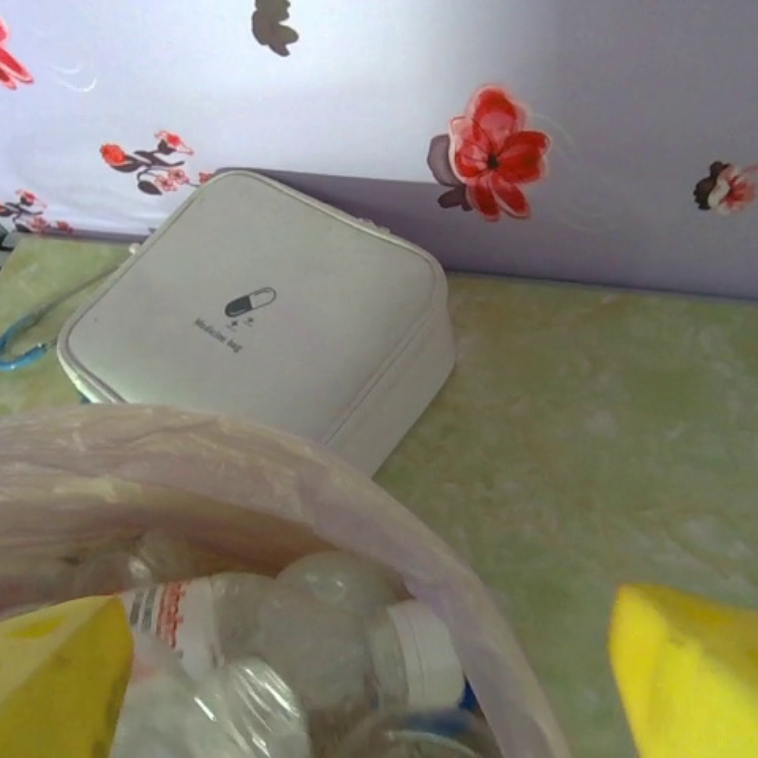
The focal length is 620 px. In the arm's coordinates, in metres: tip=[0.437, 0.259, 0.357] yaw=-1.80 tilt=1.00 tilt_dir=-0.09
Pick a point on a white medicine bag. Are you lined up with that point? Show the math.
White medicine bag: at (262, 324)
Where the gripper would land if lowered vertically: (494, 719)
Gap right in the picture ~ -0.127 m
Gap up in the picture ~ 0.252 m
Picture right, in the arm's axes = (cos(yaw), sin(yaw)) = (cos(-1.80), sin(-1.80)) = (-0.227, -0.974)
Picture up, in the arm's axes = (-sin(yaw), cos(yaw)) = (0.974, -0.227)
Move = gap right * picture right + gap up * picture up = -0.127 * (-0.227, -0.974) + 0.252 * (0.974, -0.227) = (0.274, 0.066) m
Target = tip + move = (0.437, 0.259) + (0.274, 0.066) = (0.711, 0.325) m
Length of the move = sqrt(0.274**2 + 0.066**2) = 0.282 m
Lined up (within 0.02 m)? 0.282 >= 0.02, so no
